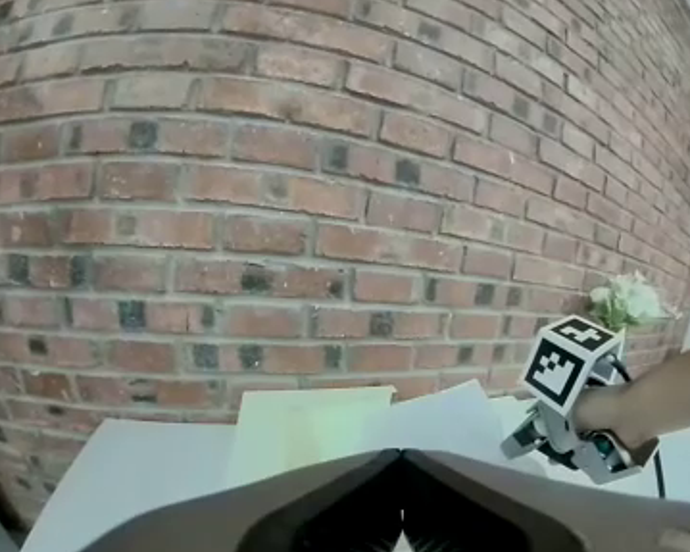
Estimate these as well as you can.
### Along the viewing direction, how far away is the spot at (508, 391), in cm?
About 54.2 cm

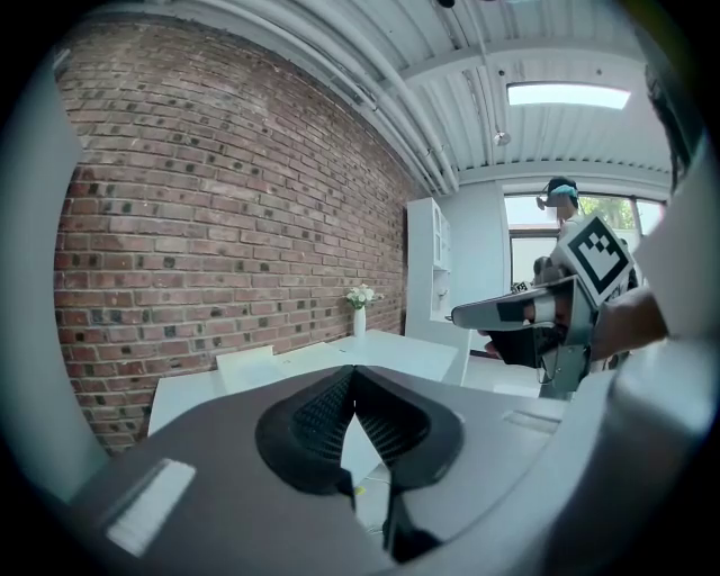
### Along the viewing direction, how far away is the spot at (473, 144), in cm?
About 159.0 cm

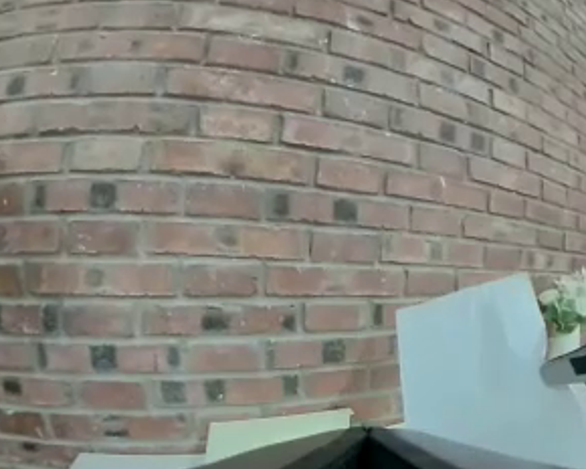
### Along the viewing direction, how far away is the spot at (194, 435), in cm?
About 44.4 cm

